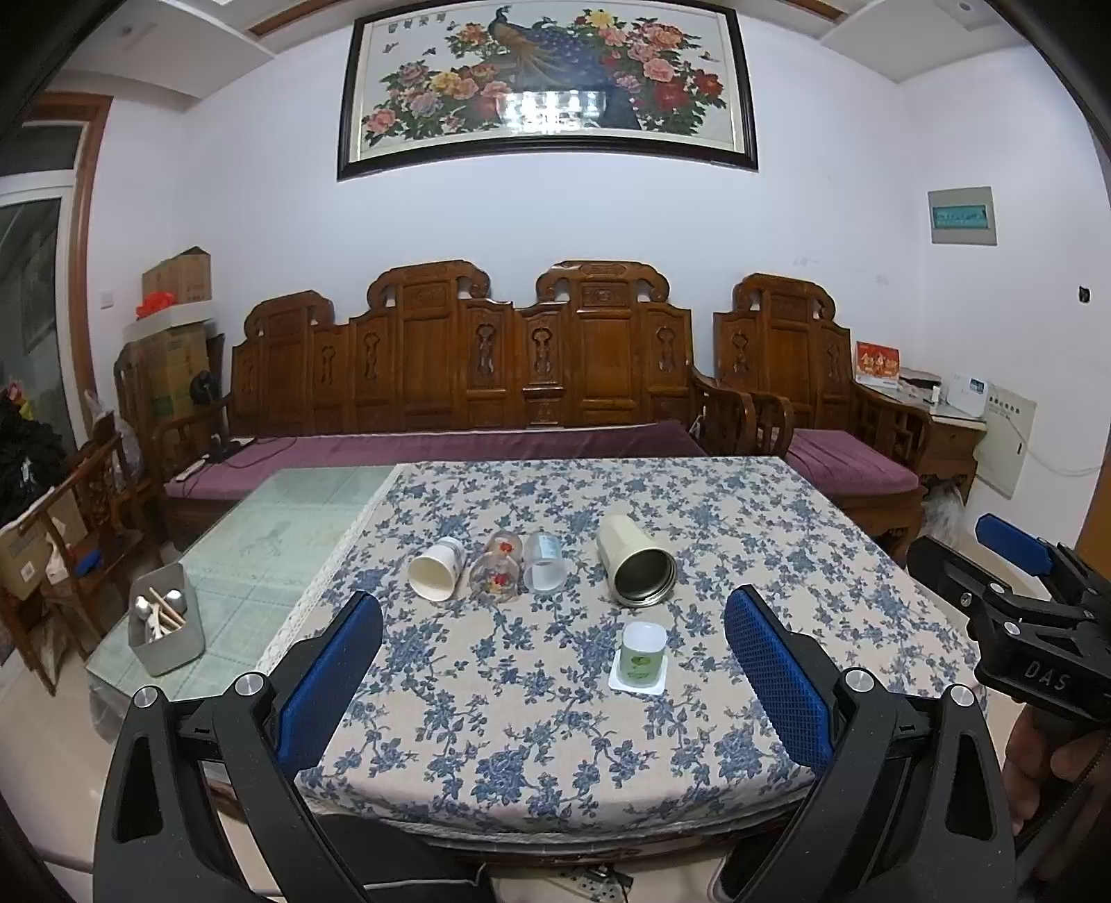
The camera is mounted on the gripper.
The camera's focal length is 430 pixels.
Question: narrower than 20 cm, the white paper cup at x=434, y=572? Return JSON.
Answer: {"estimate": true}

